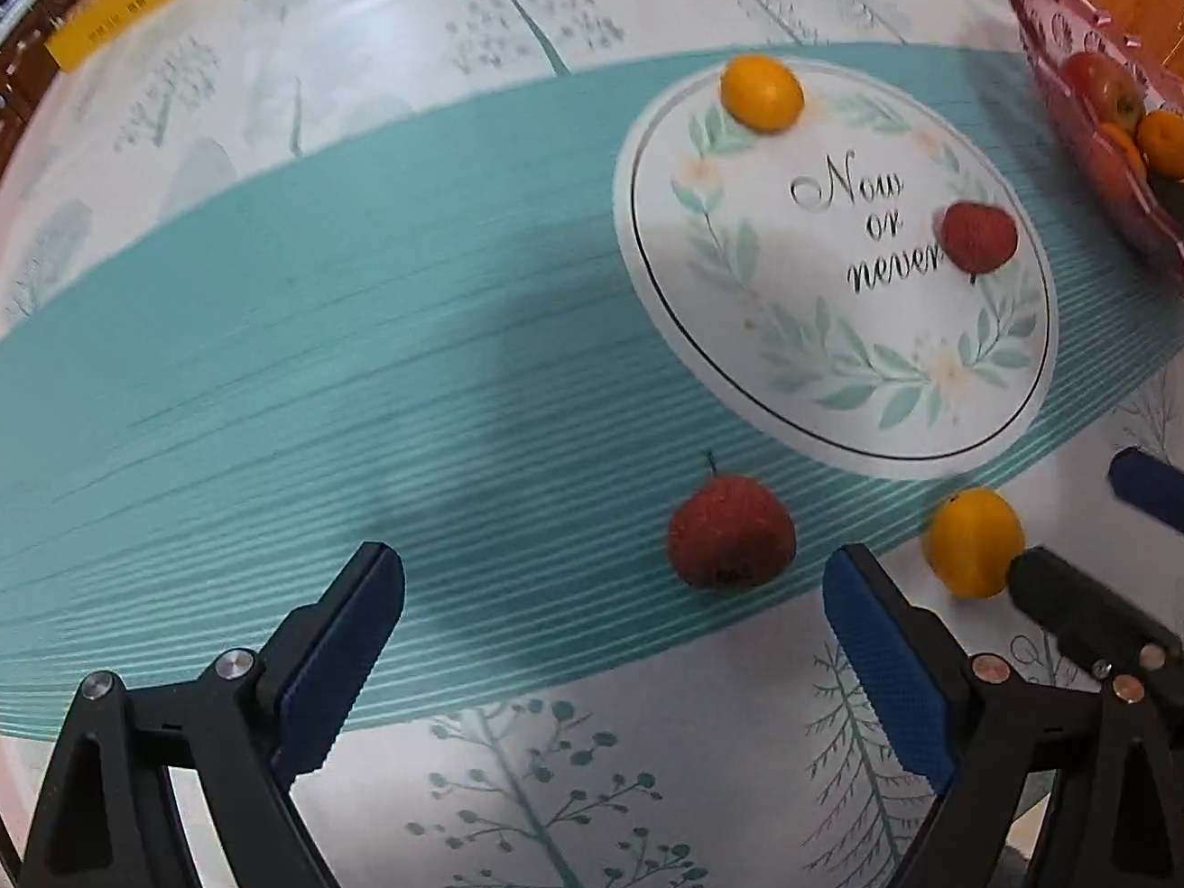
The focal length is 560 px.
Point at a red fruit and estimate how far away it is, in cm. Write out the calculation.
Location: (732, 531)
Edge pixels: (693, 587), (770, 491)
Apparent span = sqrt((770 - 693)^2 + (587 - 491)^2) = 123 px
Actual span: about 3.2 cm
Distance = focal length * actual span / apparent span = 560 * 3.2 / 123 = 14.6 cm
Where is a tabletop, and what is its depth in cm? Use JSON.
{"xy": [159, 292], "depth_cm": 18.5}
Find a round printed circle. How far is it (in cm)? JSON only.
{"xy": [837, 364], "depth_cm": 17.7}
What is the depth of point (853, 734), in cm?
13.9
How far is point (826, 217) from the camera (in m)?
0.197
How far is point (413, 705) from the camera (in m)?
0.141
